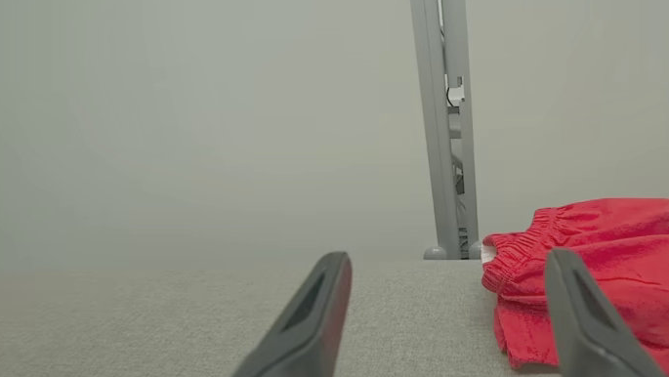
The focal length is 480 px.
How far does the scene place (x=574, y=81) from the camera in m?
0.618

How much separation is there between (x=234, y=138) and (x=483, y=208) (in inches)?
15.87

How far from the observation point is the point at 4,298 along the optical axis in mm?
560

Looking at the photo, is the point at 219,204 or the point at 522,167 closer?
the point at 522,167

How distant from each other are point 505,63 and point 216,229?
0.547m

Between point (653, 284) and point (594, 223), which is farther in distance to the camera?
point (594, 223)

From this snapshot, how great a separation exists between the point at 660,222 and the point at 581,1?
0.407m

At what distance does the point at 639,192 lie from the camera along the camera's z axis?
63.3cm

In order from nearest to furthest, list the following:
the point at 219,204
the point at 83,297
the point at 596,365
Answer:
the point at 596,365, the point at 83,297, the point at 219,204

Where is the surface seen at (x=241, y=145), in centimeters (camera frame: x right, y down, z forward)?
(-14.0, -6.6, 80.7)

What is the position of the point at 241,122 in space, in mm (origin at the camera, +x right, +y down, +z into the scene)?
(-137, -99, 793)

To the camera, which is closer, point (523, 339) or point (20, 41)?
point (523, 339)

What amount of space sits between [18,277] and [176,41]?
0.377 m

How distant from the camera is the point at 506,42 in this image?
0.634 metres

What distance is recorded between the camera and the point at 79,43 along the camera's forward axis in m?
0.834

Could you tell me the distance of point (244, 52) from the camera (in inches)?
29.63

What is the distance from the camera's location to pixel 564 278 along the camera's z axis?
88 mm

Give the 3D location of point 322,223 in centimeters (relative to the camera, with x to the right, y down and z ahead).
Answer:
(-1.9, 5.8, 81.0)

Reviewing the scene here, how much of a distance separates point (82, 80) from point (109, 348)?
0.578 m

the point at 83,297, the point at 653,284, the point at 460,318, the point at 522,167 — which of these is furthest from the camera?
the point at 522,167

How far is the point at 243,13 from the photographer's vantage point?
0.734 metres

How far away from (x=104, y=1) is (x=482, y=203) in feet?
2.064

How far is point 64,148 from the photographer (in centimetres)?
91.5
